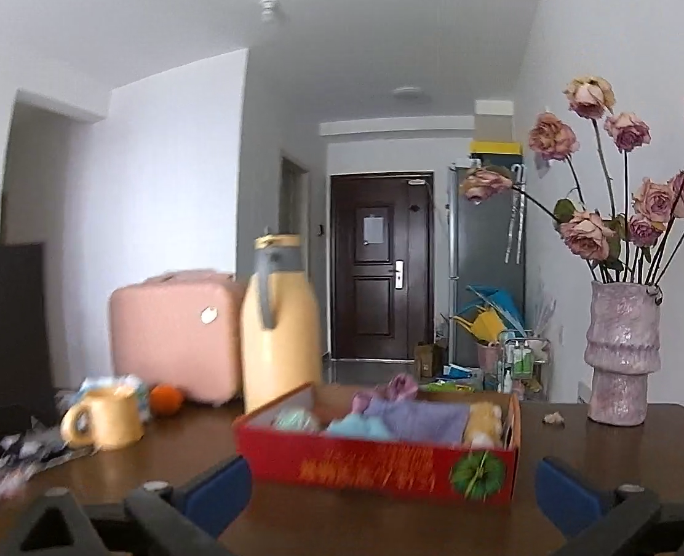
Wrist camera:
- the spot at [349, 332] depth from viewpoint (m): 5.21
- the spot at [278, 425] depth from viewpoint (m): 0.58
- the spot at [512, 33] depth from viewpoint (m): 2.67
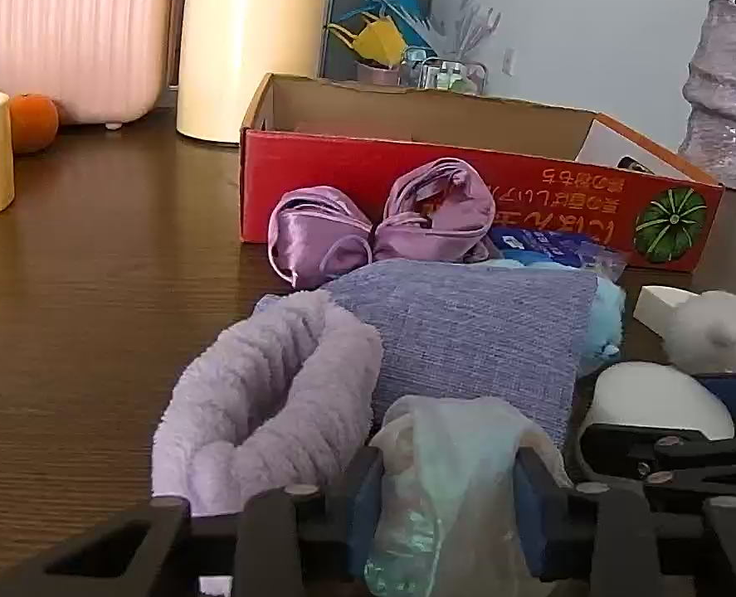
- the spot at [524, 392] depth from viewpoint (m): 0.22
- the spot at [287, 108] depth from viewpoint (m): 0.55
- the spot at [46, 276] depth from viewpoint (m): 0.32
